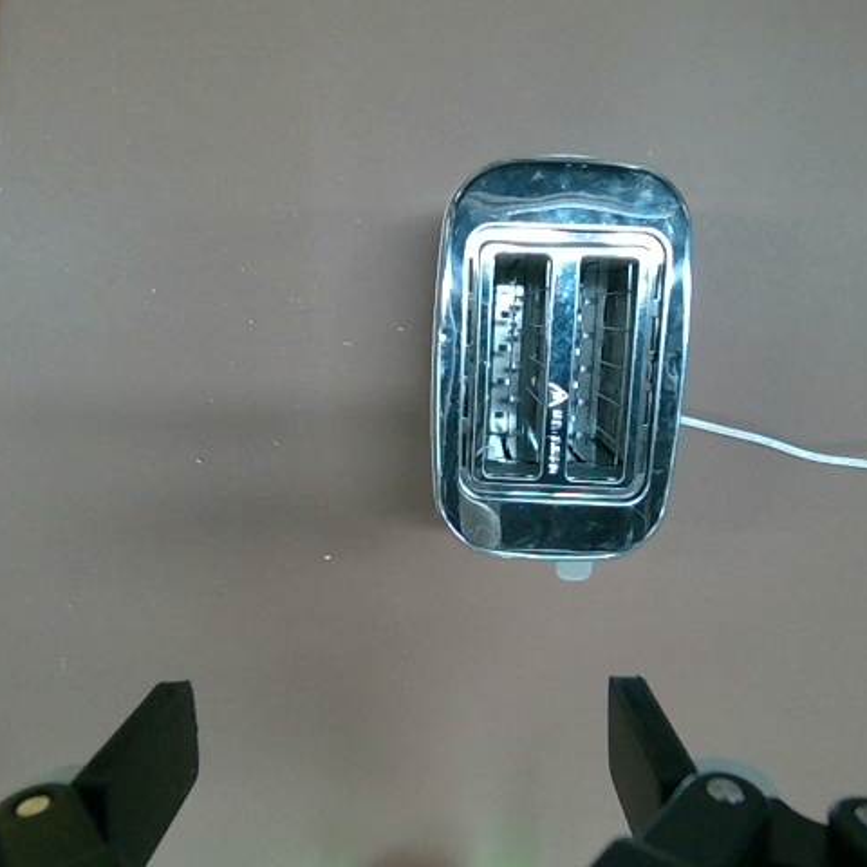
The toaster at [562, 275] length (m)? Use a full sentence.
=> Tip to tip, the toaster at [562, 275] measures about 0.248 m.
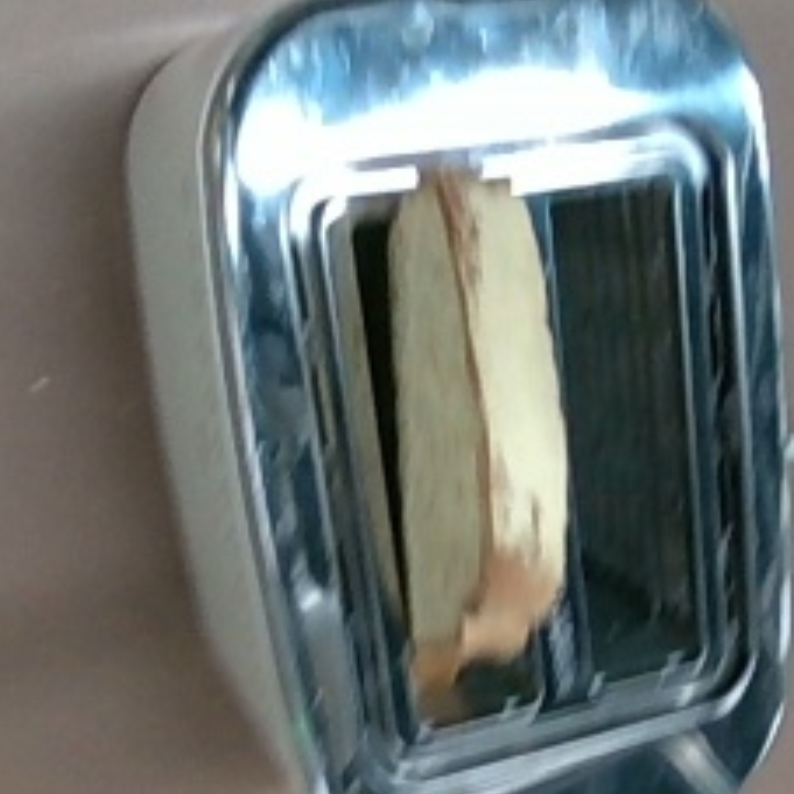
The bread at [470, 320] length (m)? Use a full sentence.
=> Tip to tip, the bread at [470, 320] measures about 0.110 m.
